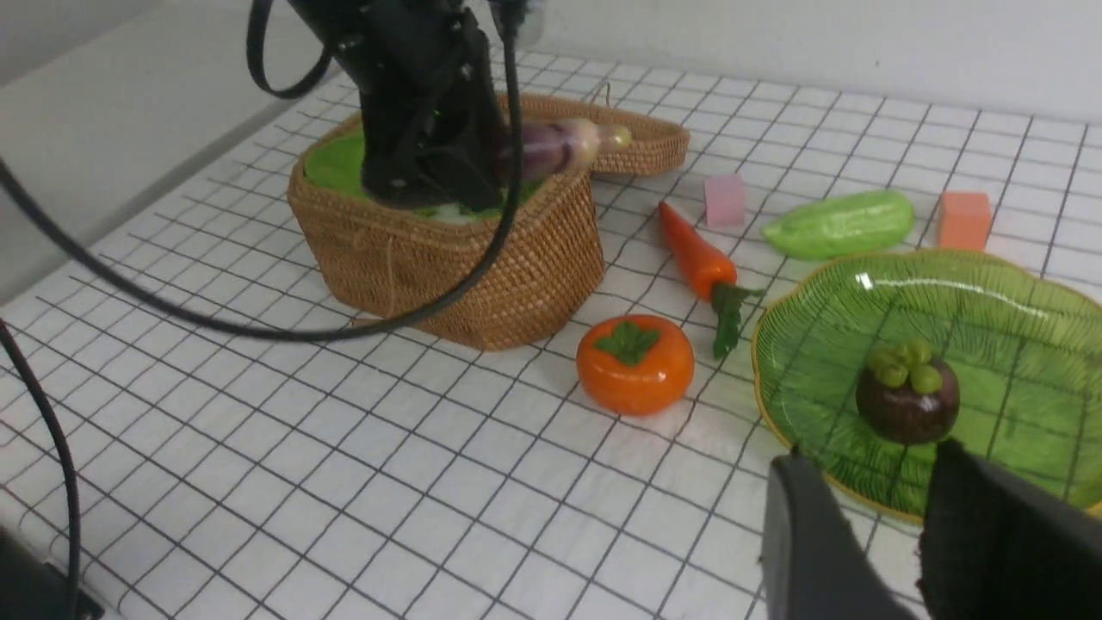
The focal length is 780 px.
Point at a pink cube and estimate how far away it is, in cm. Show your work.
Position in the image: (724, 200)
Endpoints: (724, 175), (724, 231)
Size in the image = 231 − 175 = 56 px
Physical size ≈ 5.3 cm
Depth = focal length × physical size / size in the image = 780 × 5.3 / 56 = 73.8 cm
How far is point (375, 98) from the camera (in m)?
0.40
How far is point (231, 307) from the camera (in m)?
0.80
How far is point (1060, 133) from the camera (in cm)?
77.8
